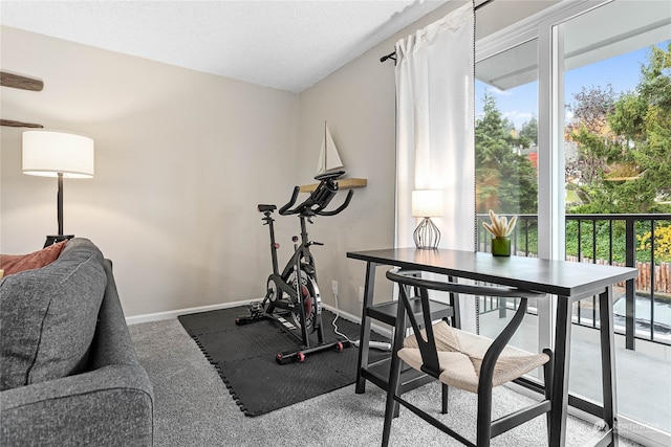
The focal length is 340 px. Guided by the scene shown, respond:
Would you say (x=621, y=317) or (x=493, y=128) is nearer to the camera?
(x=621, y=317)

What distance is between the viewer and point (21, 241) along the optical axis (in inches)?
110

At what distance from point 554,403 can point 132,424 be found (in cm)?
124

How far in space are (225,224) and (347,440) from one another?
266cm

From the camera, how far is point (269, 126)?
13.0 feet

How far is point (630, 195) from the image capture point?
169 cm

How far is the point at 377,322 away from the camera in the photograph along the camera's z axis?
296 cm

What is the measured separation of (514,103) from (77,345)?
2405mm

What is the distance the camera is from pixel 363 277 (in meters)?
3.12

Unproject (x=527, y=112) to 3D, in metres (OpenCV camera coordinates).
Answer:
(1.16, -0.67, 2.05)

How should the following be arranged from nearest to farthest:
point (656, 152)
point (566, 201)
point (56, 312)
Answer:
point (56, 312)
point (656, 152)
point (566, 201)

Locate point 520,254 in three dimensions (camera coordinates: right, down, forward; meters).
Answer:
(1.15, 0.19, 2.11)

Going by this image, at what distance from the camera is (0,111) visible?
271cm

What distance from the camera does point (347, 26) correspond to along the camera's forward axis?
268 centimetres

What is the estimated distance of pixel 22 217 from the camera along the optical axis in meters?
2.79

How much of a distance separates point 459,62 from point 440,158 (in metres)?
0.61

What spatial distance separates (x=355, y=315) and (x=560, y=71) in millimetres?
2388

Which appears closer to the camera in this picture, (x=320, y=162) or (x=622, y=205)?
(x=622, y=205)

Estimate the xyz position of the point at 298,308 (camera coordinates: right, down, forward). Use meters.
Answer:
(-0.29, 0.66, 2.66)

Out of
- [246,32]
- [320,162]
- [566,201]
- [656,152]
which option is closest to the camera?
[656,152]

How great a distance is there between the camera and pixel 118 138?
10.3 ft

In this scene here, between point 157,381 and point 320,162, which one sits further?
point 320,162

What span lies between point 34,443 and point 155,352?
213cm
